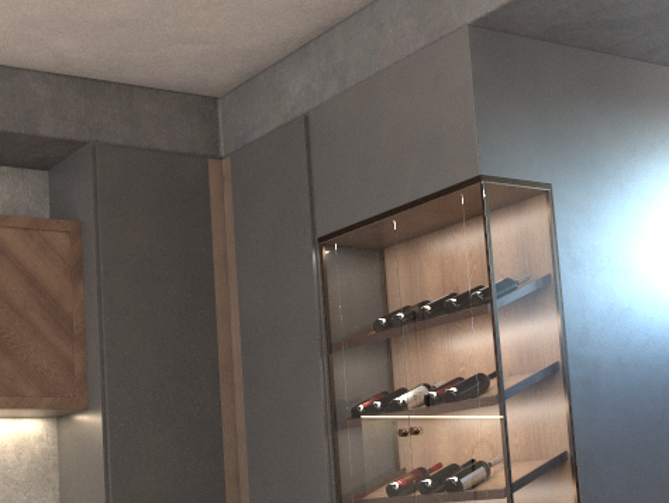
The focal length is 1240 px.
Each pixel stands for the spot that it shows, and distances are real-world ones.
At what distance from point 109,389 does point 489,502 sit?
183 cm

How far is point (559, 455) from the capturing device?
14.7ft

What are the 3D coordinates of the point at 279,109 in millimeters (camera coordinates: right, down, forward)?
(-250, -632, 5631)

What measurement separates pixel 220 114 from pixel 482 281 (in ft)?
6.65

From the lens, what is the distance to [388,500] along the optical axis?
4833mm

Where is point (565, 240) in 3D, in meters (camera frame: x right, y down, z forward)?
(0.84, -0.04, 4.73)

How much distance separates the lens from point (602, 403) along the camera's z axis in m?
4.67

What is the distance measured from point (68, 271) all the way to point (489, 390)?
210 cm

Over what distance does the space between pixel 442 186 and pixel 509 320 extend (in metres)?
0.57

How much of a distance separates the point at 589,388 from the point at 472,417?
1.54ft

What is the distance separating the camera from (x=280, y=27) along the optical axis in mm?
5305

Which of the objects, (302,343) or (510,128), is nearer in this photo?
(510,128)

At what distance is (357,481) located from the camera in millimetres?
4996

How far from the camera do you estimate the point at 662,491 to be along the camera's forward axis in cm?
476

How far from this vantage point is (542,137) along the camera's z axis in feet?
15.7

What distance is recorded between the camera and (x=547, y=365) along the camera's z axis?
4.54 m

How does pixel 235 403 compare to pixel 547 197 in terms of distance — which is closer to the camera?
pixel 547 197

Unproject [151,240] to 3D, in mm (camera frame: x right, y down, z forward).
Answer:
(-834, -53, 5645)

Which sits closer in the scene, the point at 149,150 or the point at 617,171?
the point at 617,171

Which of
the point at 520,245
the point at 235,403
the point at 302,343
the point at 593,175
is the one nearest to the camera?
the point at 520,245

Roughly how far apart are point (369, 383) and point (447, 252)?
0.66 metres

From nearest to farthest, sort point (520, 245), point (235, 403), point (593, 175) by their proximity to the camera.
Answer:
point (520, 245) → point (593, 175) → point (235, 403)

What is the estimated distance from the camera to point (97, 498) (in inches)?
209
